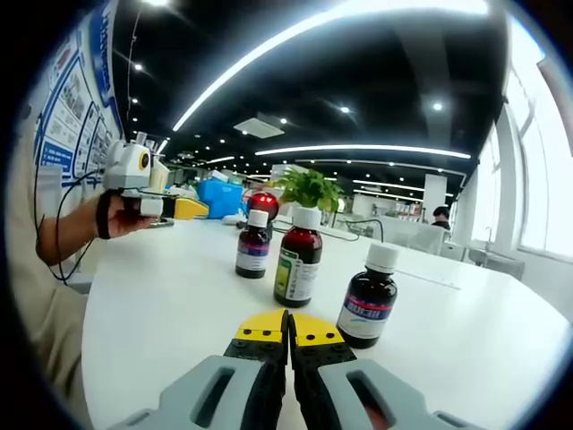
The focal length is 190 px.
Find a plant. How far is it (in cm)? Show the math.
Pixel: (307, 188)
Opposite edges: (277, 182), (338, 194)
Size in the image = sqrt((338 - 277)^2 + (194 - 182)^2) = 62 px
Actual size ≈ 32.5 cm
Distance from the camera = focal length * actual size / size in the image = 190 * 32.5 / 62 = 99.6 cm
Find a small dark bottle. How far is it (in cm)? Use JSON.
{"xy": [372, 291], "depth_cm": 14.1}
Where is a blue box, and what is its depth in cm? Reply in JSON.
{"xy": [221, 196], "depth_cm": 72.0}
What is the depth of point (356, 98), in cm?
255.0
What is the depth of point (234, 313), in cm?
17.3
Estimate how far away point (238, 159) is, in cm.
528.3
